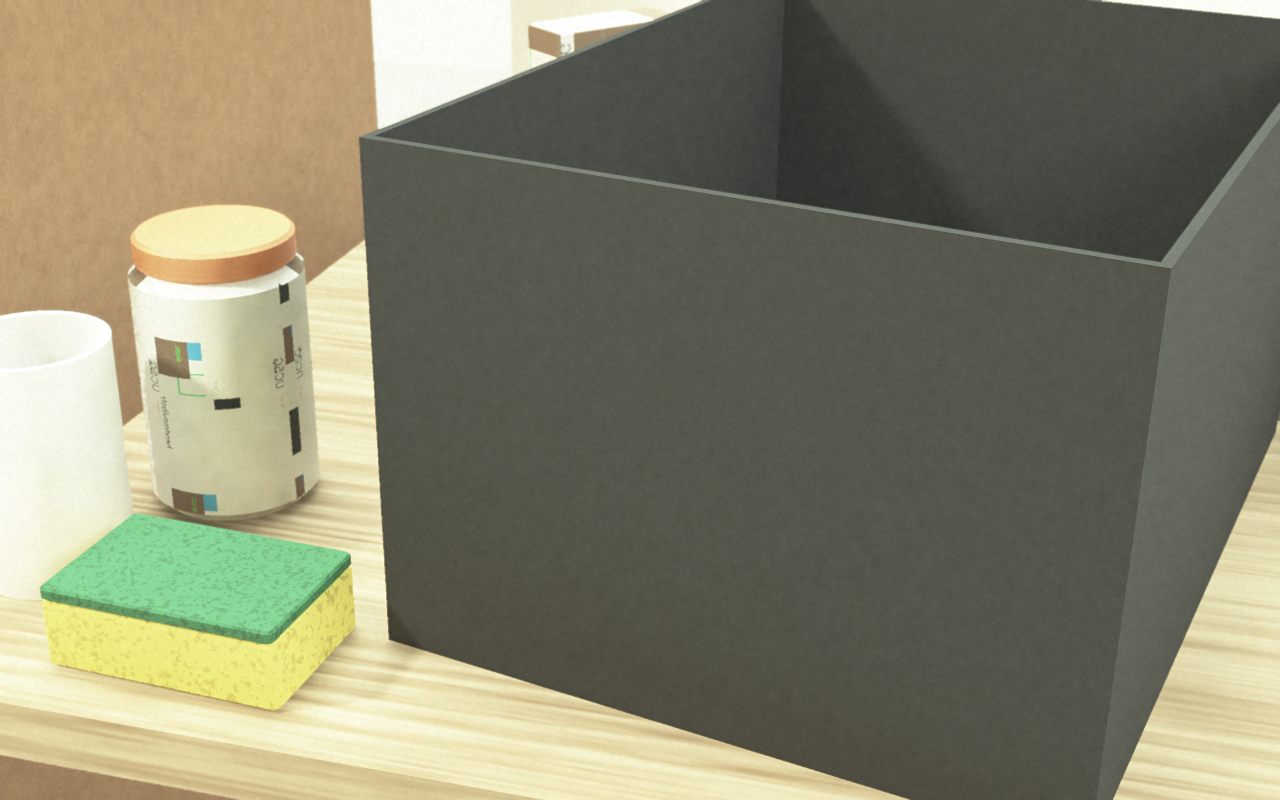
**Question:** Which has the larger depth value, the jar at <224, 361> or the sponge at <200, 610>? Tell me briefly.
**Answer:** The jar.

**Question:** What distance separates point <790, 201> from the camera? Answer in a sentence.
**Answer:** Its depth is about 102.1 centimeters.

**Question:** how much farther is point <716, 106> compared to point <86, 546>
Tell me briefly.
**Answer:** Just about 15.7 centimeters.

